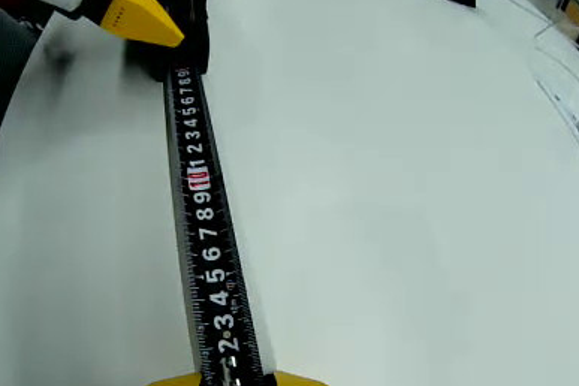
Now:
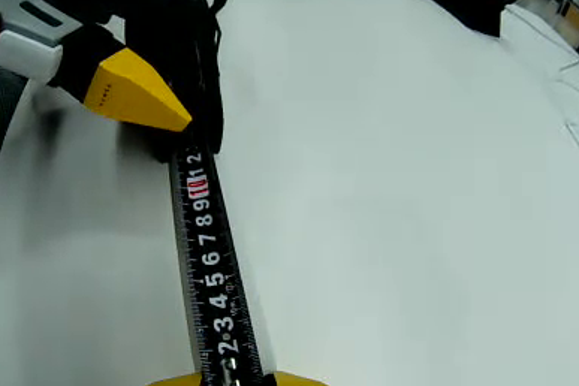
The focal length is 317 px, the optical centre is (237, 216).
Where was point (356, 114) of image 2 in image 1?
[326, 54]
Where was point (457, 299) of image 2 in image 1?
[419, 199]
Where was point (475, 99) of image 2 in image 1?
[442, 52]
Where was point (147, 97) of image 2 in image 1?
[151, 19]
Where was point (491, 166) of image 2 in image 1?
[454, 102]
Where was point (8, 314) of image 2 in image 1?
[12, 213]
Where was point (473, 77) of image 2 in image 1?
[443, 36]
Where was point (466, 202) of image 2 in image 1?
[426, 125]
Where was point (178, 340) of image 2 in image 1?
[163, 216]
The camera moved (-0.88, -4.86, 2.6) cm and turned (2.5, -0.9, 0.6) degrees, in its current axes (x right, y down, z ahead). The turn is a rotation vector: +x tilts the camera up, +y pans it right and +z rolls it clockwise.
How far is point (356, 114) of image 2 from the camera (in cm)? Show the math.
Same point in image 1: (326, 54)
Lens distortion: too large to triangulate
Depth ≈ 19.6 cm
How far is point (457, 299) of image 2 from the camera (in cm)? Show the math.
Same point in image 1: (419, 199)
Lens distortion: too large to triangulate
Depth ≈ 13.5 cm
